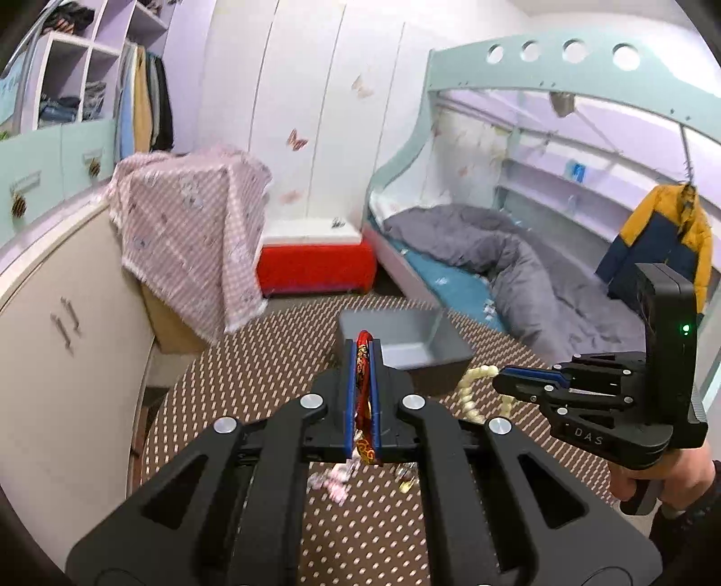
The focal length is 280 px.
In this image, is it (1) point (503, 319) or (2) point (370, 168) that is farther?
(2) point (370, 168)

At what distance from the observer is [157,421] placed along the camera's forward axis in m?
0.204

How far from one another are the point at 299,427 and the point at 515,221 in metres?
2.325

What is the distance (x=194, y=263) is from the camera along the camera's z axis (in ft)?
2.857

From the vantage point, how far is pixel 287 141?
4.683 feet

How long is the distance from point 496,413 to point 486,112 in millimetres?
2065

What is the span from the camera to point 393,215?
1566mm

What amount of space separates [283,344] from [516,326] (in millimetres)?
783

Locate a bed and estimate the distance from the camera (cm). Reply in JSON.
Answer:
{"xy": [518, 271], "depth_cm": 96.3}

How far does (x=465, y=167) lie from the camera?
1859 mm

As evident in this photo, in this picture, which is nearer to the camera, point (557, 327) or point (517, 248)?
point (557, 327)

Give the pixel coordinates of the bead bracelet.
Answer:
[467,397]

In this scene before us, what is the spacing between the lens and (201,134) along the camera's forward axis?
1209 mm

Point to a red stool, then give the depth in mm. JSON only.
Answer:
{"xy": [315, 266], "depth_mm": 1507}

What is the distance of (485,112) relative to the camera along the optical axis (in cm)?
162.7

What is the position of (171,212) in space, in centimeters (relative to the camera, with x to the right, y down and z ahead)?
(-65.4, -23.0, 77.1)

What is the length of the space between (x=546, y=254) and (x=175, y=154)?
2000mm

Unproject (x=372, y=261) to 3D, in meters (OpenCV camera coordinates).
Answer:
(0.059, -0.105, 1.616)

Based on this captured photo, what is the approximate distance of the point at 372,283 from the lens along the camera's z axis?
183.8 centimetres

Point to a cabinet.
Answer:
(67, 315)

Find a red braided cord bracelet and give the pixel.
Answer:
[362, 397]

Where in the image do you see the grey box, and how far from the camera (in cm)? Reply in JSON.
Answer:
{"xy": [405, 346], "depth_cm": 37.7}

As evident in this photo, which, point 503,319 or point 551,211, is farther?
point 551,211
